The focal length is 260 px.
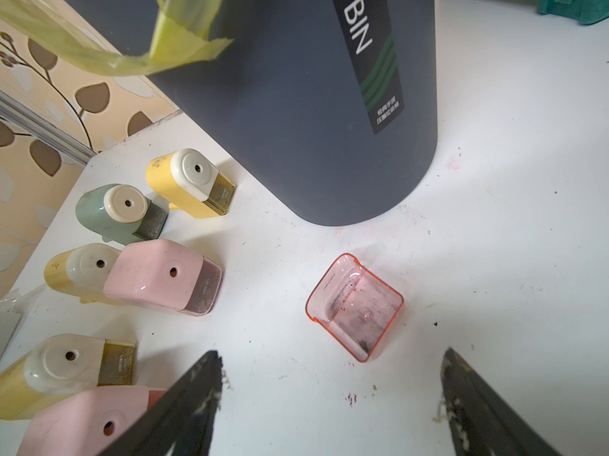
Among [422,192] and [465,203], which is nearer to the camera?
[465,203]

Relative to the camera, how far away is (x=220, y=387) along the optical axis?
10.2cm

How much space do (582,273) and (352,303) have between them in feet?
0.515

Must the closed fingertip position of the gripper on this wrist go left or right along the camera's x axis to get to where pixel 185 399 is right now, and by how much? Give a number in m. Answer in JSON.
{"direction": "left", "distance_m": 0.044}

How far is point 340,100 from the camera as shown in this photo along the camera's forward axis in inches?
5.57

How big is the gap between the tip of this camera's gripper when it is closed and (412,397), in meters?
0.111

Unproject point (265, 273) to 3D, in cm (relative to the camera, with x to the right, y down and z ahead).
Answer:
(-4.0, 4.5, 28.1)

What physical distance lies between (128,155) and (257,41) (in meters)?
0.692

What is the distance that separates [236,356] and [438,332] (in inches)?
7.11

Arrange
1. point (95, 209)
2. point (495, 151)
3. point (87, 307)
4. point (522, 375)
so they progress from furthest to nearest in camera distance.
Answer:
1. point (87, 307)
2. point (95, 209)
3. point (495, 151)
4. point (522, 375)

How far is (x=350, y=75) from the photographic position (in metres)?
0.132

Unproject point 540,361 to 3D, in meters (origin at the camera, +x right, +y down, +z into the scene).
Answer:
(0.143, 0.076, 0.141)

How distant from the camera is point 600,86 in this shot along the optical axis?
19.1cm

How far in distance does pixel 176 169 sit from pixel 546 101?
14.97 inches

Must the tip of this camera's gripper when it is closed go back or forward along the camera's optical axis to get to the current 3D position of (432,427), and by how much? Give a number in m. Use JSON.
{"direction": "forward", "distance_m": 0.060}

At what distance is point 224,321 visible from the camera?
10.96 inches

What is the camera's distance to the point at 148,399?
232mm

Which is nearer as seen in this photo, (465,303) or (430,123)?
(465,303)

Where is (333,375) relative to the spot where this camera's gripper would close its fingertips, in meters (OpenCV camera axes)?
(0.012, 0.058, 0.103)

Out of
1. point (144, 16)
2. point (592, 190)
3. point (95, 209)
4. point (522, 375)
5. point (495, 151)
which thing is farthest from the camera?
point (95, 209)

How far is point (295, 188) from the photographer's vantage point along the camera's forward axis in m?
0.207

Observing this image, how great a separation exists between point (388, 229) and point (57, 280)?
36.9 cm

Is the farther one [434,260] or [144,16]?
[434,260]

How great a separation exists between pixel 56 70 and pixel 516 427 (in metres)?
0.859

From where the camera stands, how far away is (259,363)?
23.5cm

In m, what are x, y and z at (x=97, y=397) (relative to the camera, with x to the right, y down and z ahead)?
(-0.150, 0.116, 0.207)

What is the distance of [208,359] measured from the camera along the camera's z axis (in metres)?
0.091
